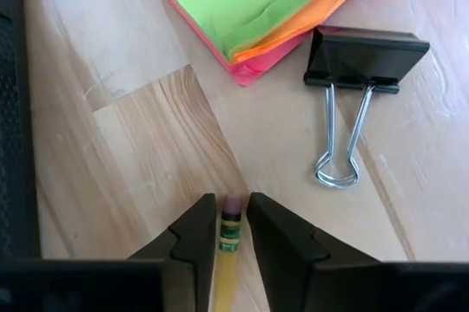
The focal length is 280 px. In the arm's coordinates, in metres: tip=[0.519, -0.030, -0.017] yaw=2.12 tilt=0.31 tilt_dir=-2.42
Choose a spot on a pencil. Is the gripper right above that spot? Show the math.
Pencil: pixel (227, 251)
Going straight down, the gripper lands at: (235, 207)
Error right in the image ≈ -0.003 m
Error up in the image ≈ -0.011 m
Image right, in the arm's axes = (cos(yaw), sin(yaw)) = (cos(2.12), sin(2.12)) = (-0.522, 0.853)
Image up, in the arm's axes = (-sin(yaw), cos(yaw)) = (-0.853, -0.522)
Move = error right * image right + error up * image up = -0.003 * (-0.522, 0.853) + (-0.011) * (-0.853, -0.522) = (0.011, 0.003) m
Goal = tip + move = (0.519, -0.030) + (0.011, 0.003) = (0.530, -0.027) m
Length of the move = sqrt(0.011^2 + 0.003^2) = 0.011 m
Lined up (within 0.02 m)? 0.011 < 0.02, so yes
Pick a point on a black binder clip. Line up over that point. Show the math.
Black binder clip: pixel (357, 77)
Going straight down, the gripper lands at: (235, 207)
Error right in the image ≈ 0.036 m
Error up in the image ≈ 0.045 m
Image right, in the arm's axes = (cos(yaw), sin(yaw)) = (cos(2.12), sin(2.12)) = (-0.522, 0.853)
Image up, in the arm's axes = (-sin(yaw), cos(yaw)) = (-0.853, -0.522)
Move = error right * image right + error up * image up = 0.036 * (-0.522, 0.853) + 0.045 * (-0.853, -0.522) = (-0.057, 0.007) m
Goal = tip + move = (0.519, -0.030) + (-0.057, 0.007) = (0.462, -0.023) m
Length of the move = sqrt((-0.057)^2 + 0.007^2) = 0.057 m
Lined up before moving (within 0.02 m)? 0.057 >= 0.02, so no
